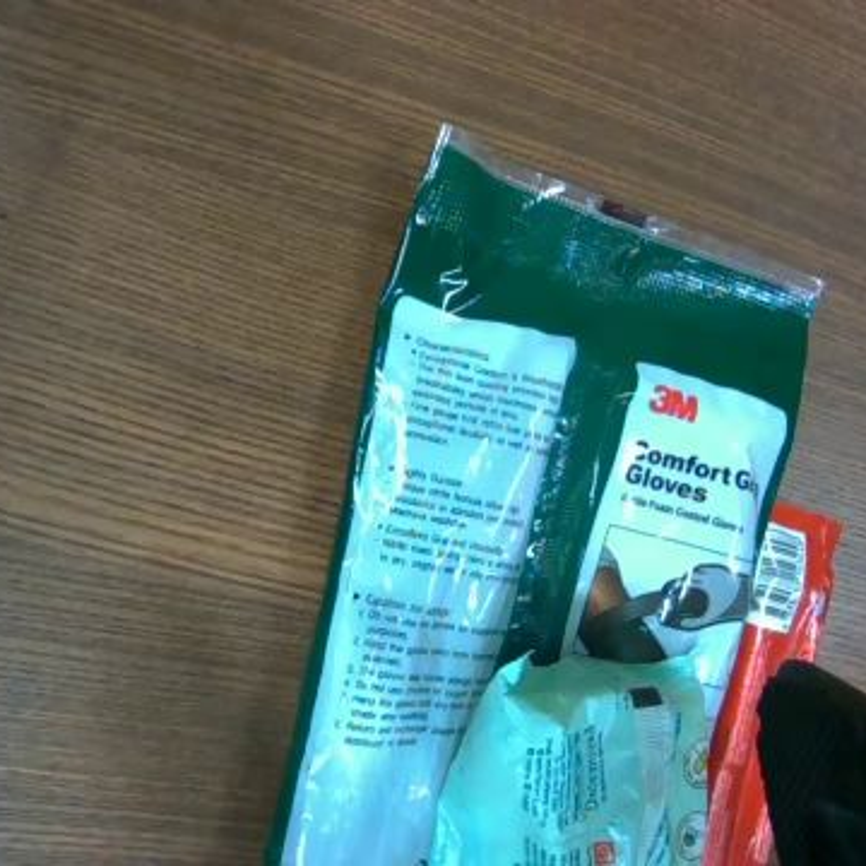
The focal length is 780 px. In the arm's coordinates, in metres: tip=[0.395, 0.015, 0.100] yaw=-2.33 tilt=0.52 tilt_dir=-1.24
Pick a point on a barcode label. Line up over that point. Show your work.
Barcode label: pixel (783, 549)
Going straight down, the gripper lands at: (243, 565)
Gap right in the image ≈ 0.163 m
Gap up in the image ≈ 0.001 m
Image right, in the arm's axes = (cos(yaw), sin(yaw)) = (cos(-2.33), sin(-2.33)) = (-0.688, -0.725)
Image up, in the arm's axes = (-sin(yaw), cos(yaw)) = (0.725, -0.688)
Move = gap right × image right + gap up × image up = 0.163 × (-0.688, -0.725) + 0.001 × (0.725, -0.688) = (-0.111, -0.119) m
New position = tip + move = (0.395, 0.015) + (-0.111, -0.119) = (0.284, -0.104) m
Length of the move = √((-0.111)² + (-0.119)²) = 0.163 m
Lined up to begin with (within 0.02 m)? 0.163 ≥ 0.02, so no
